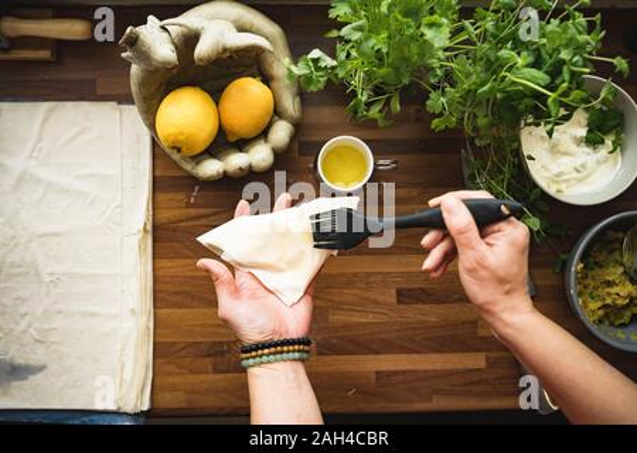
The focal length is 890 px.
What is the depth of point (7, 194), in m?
1.007
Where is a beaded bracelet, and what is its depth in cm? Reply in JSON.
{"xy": [275, 344], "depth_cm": 89.7}
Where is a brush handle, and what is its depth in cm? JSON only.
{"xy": [474, 207], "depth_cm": 84.3}
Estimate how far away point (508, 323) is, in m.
0.839
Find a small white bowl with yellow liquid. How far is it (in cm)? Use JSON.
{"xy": [344, 163], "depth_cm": 97.4}
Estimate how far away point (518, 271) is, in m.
0.838
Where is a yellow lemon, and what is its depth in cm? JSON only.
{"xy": [187, 121], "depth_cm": 90.9}
